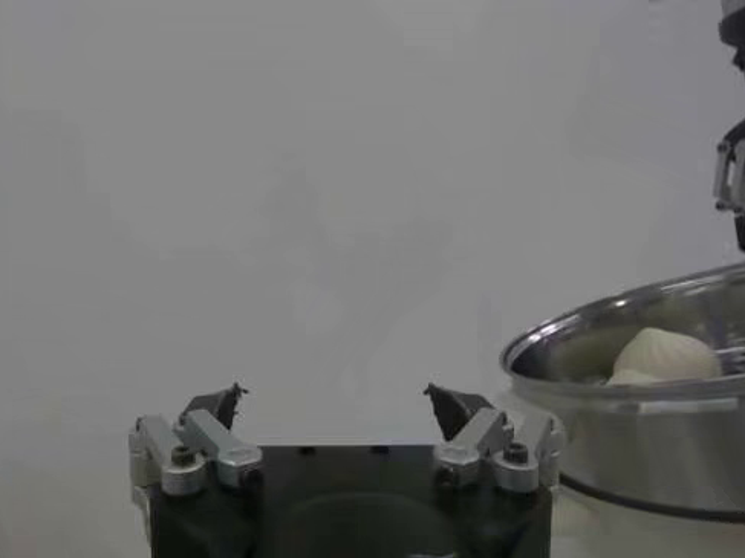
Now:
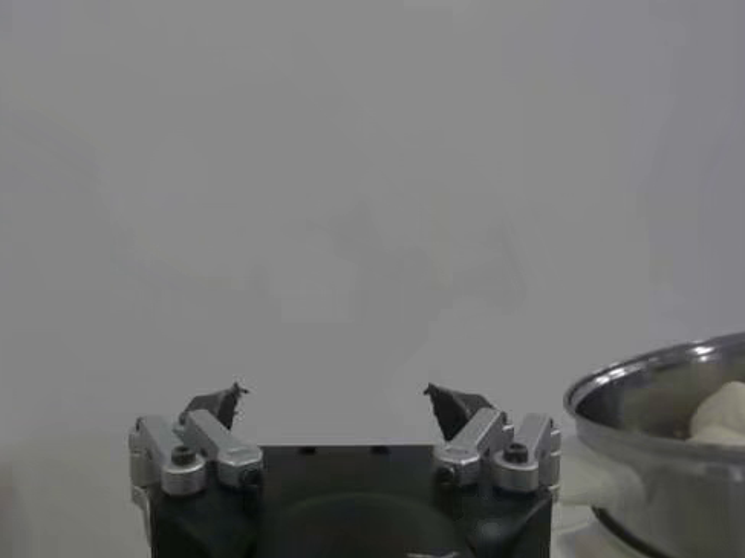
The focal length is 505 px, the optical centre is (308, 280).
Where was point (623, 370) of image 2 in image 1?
[553, 327]
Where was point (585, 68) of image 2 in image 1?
[511, 42]
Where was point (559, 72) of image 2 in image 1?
[487, 48]
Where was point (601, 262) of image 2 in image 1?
[536, 227]
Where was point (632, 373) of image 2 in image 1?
[560, 329]
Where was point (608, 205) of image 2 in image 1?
[538, 173]
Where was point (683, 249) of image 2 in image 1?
[607, 210]
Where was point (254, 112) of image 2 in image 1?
[196, 101]
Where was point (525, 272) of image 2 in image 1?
[467, 242]
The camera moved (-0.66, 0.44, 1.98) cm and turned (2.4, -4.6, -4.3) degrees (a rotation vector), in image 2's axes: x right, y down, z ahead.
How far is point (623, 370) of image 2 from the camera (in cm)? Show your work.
Same point in image 1: (553, 327)
Lens distortion: small
Corrected for the turn = (553, 327) rotated by (-2.4, 4.6, 4.3) degrees = (601, 372)
Disparity in x = 601 - 623 = -22 px
Pixels from centre = 601 - 308 = 293 px
Depth = (focal length × move right - pixels from centre × move ahead) / disparity = (505 × (-0.66) - 293 × 1.98) / (-22) = (-333.3 - 580.14) / (-22) = -913.44 / (-22) = 41.5 cm
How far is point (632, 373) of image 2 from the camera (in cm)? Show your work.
Same point in image 1: (560, 329)
Lens distortion: small
Corrected for the turn = (560, 329) rotated by (-2.4, 4.6, 4.3) degrees = (609, 374)
Disparity in x = 609 - 632 = -23 px
Pixels from centre = 609 - 308 = 301 px
Depth = (focal length × move right - pixels from centre × move ahead) / disparity = (505 × (-0.66) - 301 × 1.98) / (-23) = (-333.3 - 595.98) / (-23) = -929.28 / (-23) = 40.4 cm
